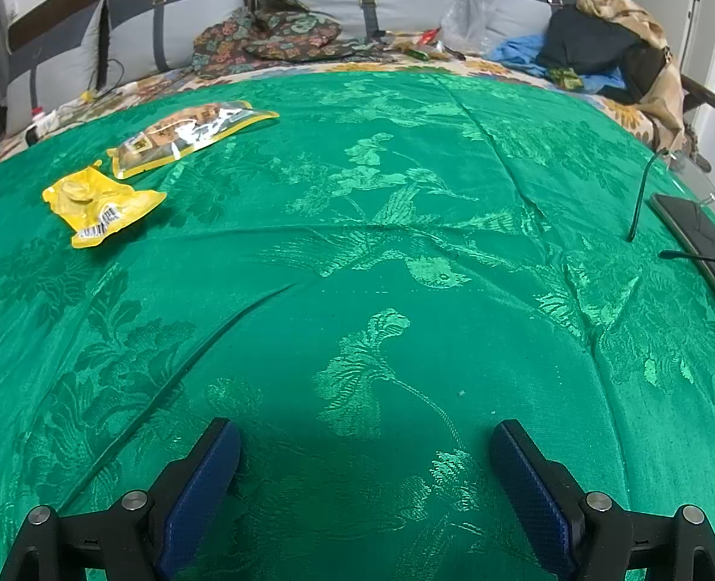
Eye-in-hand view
Point x=581, y=515 to point x=452, y=124, how far (inches)? A rough figure will do. Don't use digits.
twelve inches
Point x=440, y=390 to point x=420, y=277, how far (inches)? A rough figure will do. Don't use digits.
two inches
Point x=531, y=332 to point x=183, y=537, how far (inches)? A rough figure will do. Don't use digits.
six inches
What's the range from the camera to point x=420, y=277 (inches)? A rough figure will do. Don't use digits.
seven inches
